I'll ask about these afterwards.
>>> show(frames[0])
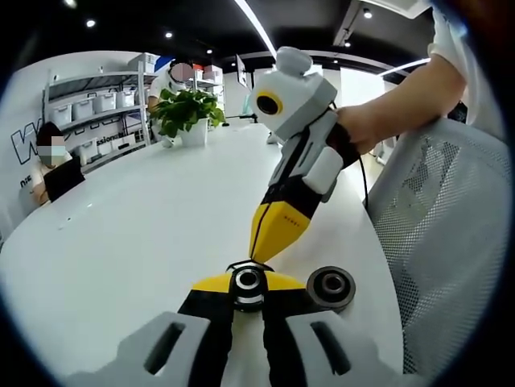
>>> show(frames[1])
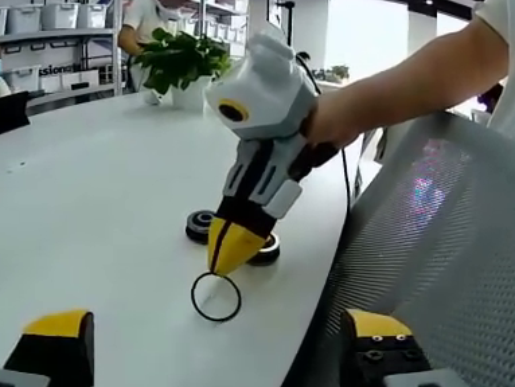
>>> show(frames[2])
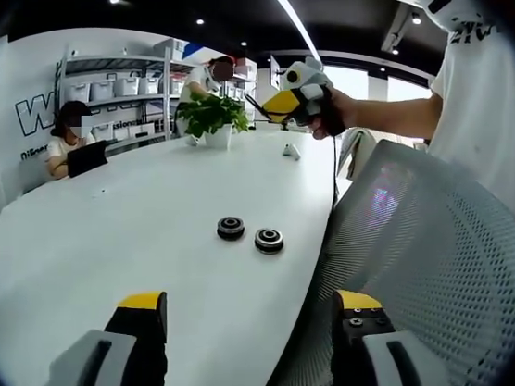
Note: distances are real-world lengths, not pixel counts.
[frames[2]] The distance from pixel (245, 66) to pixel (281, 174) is four thousand five hundred seventy-seven millimetres.
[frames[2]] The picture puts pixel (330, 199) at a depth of four hundred fifty-seven millimetres.
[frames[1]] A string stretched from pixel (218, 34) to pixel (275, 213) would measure four thousand five hundred twenty-eight millimetres.
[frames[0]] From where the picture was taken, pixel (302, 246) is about one hundred seventy-six millimetres away.
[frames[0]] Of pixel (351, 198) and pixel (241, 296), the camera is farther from pixel (351, 198).
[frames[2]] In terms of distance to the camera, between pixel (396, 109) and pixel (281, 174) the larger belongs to pixel (281, 174).
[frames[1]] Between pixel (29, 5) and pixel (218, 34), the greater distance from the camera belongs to pixel (218, 34).
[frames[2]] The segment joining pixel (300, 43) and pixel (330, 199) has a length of five thousand three hundred eighty millimetres.
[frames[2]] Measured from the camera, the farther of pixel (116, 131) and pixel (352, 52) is pixel (352, 52).
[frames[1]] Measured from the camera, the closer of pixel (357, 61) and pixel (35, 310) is pixel (35, 310).
